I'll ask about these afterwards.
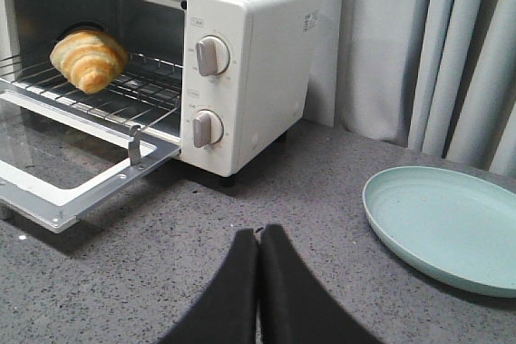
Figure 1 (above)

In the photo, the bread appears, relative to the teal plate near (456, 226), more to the left.
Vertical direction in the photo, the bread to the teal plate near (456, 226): down.
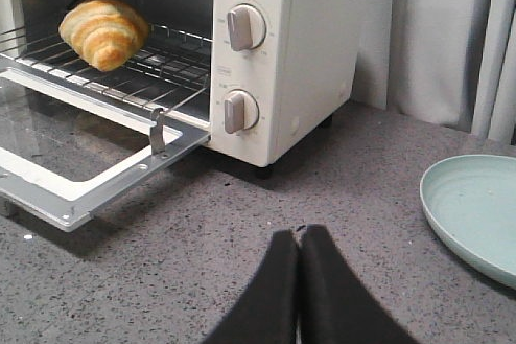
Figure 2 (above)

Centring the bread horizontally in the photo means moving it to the right.
